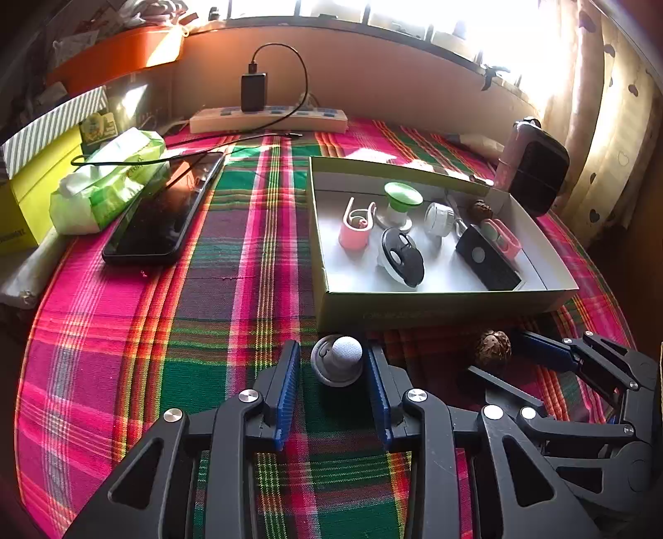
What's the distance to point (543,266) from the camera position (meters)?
0.199 meters
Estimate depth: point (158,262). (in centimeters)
14.6 centimeters
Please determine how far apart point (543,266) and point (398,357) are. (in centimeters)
20.3 centimeters
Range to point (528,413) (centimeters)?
6.3 centimeters
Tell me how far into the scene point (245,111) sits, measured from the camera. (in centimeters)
32.6 centimeters
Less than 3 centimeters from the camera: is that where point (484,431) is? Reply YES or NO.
NO
